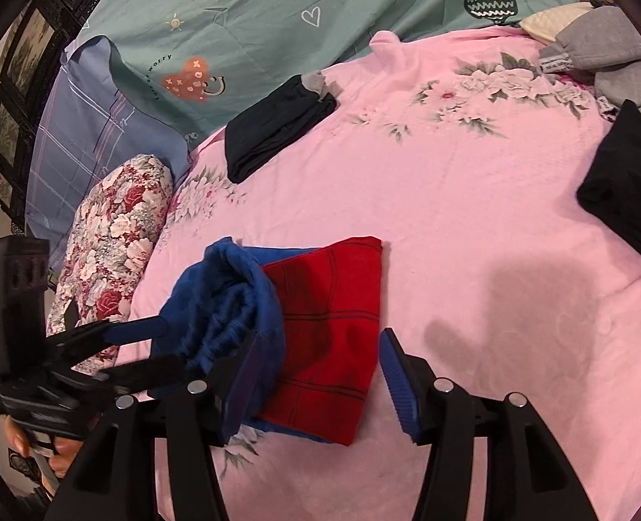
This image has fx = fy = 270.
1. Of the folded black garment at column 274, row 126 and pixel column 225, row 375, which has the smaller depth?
It's pixel column 225, row 375.
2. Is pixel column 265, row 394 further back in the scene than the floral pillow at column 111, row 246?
no
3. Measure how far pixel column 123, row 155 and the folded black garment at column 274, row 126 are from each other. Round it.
Close to 24 in.
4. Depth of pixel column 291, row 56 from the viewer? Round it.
Pixel column 291, row 56 sits about 18 in away.
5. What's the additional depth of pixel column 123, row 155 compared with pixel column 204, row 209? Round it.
Approximately 6 in.
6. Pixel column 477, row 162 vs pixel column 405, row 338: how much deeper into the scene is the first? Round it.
Just about 2 in.
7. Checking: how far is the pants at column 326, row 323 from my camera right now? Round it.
That's 8 in.
